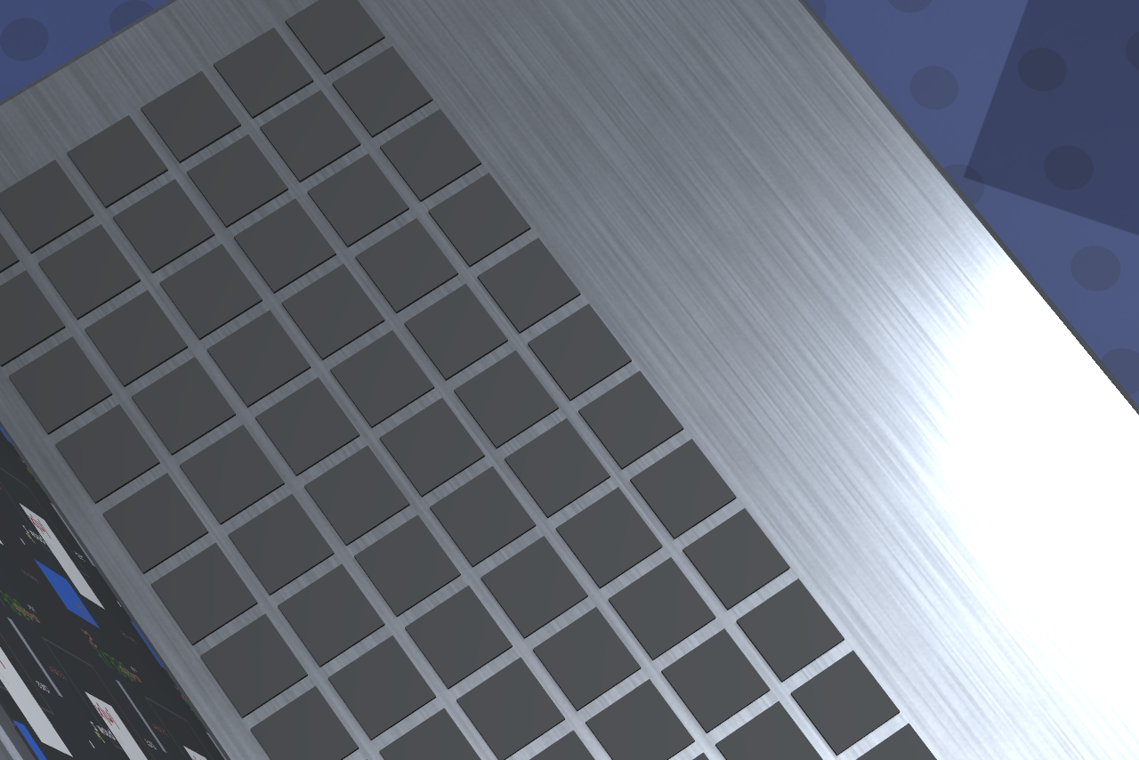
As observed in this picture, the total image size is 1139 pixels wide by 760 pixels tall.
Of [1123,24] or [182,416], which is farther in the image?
[1123,24]

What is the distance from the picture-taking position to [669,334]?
72.1 centimetres

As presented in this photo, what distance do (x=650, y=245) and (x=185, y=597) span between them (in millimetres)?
126

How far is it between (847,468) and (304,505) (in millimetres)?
114

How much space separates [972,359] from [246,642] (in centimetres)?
16.5

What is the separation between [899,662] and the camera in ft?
2.273

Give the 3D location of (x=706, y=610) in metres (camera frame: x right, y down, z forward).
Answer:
(0.028, 0.048, 0.696)

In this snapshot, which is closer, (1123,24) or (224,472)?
(224,472)

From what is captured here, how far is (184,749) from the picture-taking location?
63.7 cm

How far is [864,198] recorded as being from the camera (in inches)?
28.86

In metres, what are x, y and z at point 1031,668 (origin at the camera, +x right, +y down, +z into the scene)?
(0.095, 0.059, 0.692)

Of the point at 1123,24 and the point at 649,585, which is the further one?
the point at 1123,24

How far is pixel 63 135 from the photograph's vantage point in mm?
739

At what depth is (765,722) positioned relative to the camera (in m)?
0.687

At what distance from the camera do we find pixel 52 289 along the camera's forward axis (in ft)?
2.380

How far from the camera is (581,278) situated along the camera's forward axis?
726 millimetres

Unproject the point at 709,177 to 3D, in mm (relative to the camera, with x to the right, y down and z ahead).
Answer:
(31, -44, 735)

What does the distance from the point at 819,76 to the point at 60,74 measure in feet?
0.551

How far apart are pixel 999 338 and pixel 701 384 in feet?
0.213

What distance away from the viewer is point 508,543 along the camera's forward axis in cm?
70.2

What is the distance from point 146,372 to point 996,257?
0.184m
